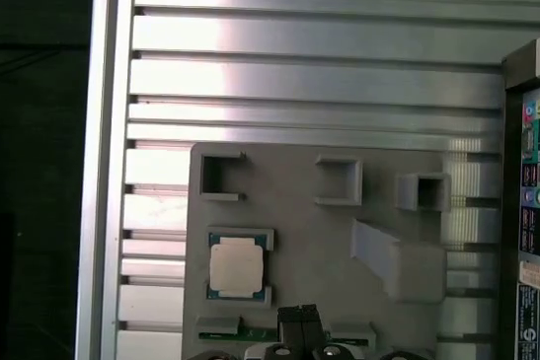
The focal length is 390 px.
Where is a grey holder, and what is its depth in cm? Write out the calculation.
Location: (423, 190)
Edges: (396, 192), (450, 192)
Apparent size = 450 − 396 = 54 px
Physical size ≈ 4.4 cm
Depth = focal length × physical size / apparent size = 390 × 4.4 / 54 = 31.8 cm
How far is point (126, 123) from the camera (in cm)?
34.8
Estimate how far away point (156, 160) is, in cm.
34.6
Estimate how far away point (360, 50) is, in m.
0.35
